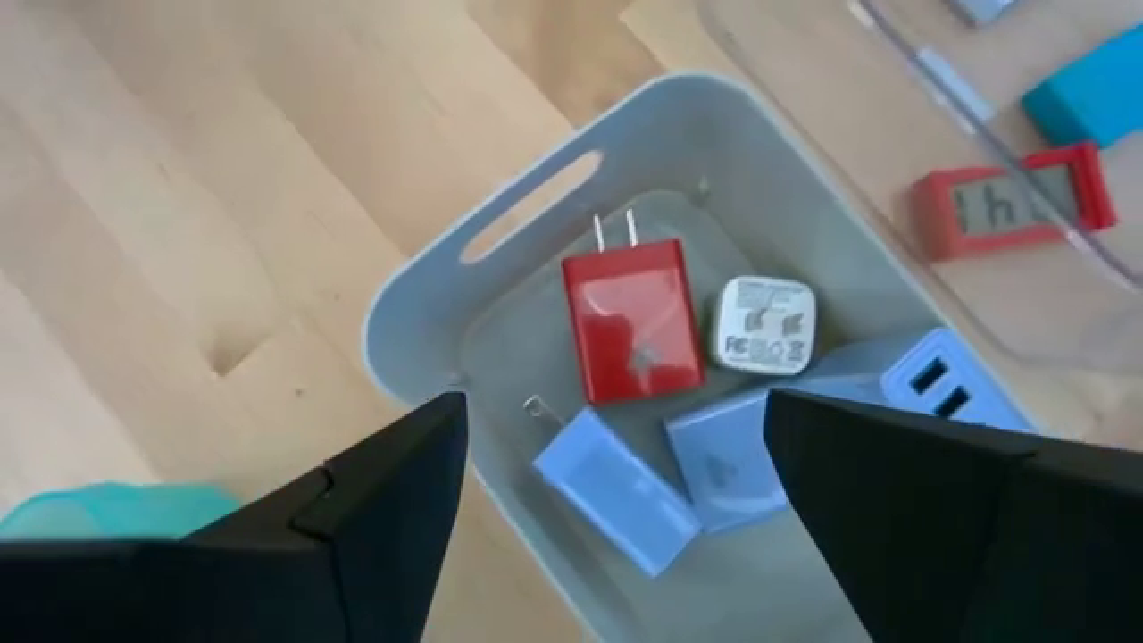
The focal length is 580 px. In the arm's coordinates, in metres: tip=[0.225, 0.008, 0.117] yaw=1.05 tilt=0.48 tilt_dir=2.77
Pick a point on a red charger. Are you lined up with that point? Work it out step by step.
Red charger: at (629, 325)
Going straight down, the gripper lands at: (620, 403)
Error right in the image ≈ 0.003 m
Error up in the image ≈ 0.028 m
Image right, in the arm's axes = (cos(yaw), sin(yaw)) = (cos(1.05), sin(1.05)) = (0.498, 0.867)
Image up, in the arm's axes = (-sin(yaw), cos(yaw)) = (-0.867, 0.498)
Move = error right × image right + error up × image up = 0.003 × (0.498, 0.867) + 0.028 × (-0.867, 0.498) = (-0.023, 0.017) m
New position = tip + move = (0.225, 0.008) + (-0.023, 0.017) = (0.202, 0.025) m
Length of the move = √((-0.023)² + 0.017²) = 0.029 m
Lined up (within 0.02 m)? 0.029 ≥ 0.02, so no
